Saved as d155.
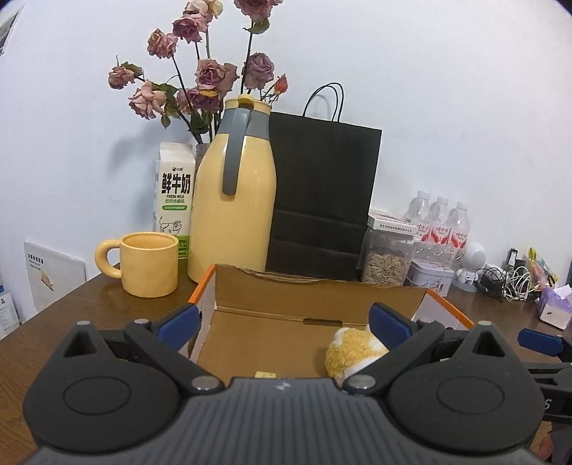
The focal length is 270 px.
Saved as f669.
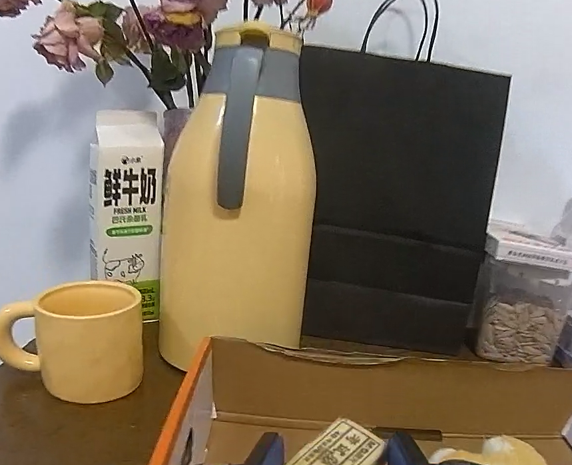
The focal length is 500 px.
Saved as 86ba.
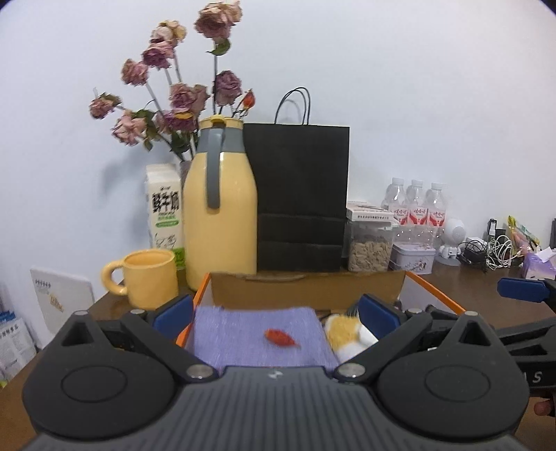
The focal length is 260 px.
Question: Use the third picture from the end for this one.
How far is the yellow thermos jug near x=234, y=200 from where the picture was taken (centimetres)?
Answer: Roughly 38.7cm.

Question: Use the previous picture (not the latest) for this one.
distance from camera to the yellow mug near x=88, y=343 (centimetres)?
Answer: The depth is 36.0cm.

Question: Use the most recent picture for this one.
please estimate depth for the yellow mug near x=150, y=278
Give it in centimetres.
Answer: That's 36.6cm.

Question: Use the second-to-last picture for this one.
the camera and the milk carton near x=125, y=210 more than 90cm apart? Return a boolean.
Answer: false

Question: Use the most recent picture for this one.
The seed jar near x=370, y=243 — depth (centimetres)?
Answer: The depth is 55.3cm.

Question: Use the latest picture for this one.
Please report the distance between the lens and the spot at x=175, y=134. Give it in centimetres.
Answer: About 52.2cm from the camera.

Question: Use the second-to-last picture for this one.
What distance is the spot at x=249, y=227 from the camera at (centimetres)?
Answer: Roughly 40.7cm.

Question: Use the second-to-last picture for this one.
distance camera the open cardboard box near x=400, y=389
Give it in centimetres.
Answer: About 35.8cm.

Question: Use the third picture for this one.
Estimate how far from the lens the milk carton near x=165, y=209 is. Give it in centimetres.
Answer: The milk carton near x=165, y=209 sits about 50.8cm away.

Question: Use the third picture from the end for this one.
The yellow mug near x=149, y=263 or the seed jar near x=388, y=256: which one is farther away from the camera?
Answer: The seed jar is further away.

